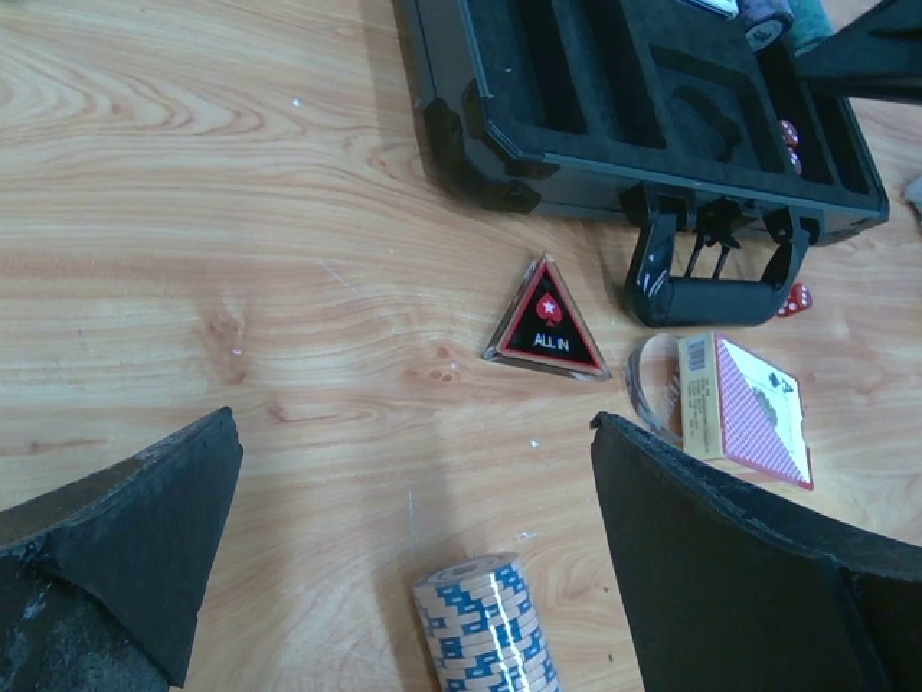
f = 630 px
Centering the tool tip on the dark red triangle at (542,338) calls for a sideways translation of 6 centimeters to the right.
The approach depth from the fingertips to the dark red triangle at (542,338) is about 11 centimeters.
